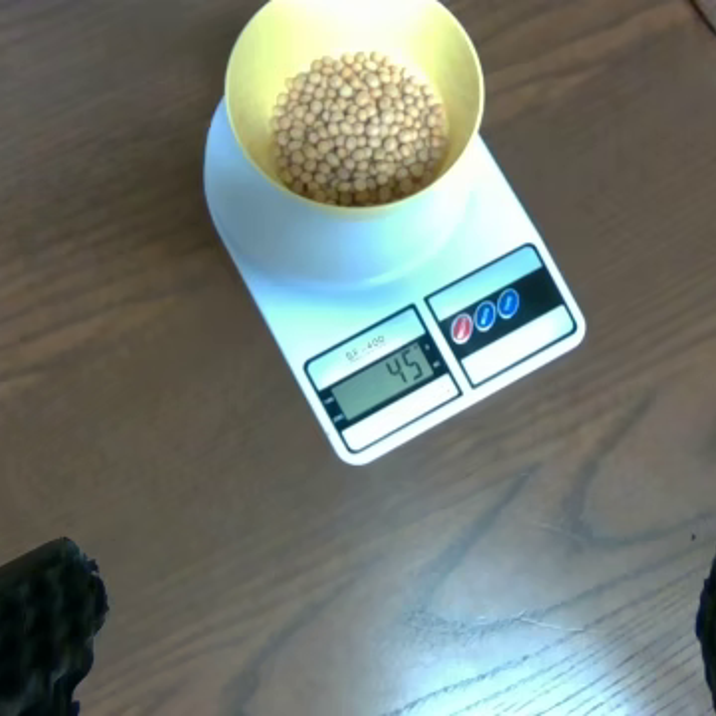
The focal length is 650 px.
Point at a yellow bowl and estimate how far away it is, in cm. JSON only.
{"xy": [289, 42], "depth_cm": 32.3}
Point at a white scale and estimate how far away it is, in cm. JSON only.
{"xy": [408, 347], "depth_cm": 34.2}
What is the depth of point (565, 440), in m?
0.356
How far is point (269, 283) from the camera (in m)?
0.339
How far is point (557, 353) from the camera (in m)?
0.350
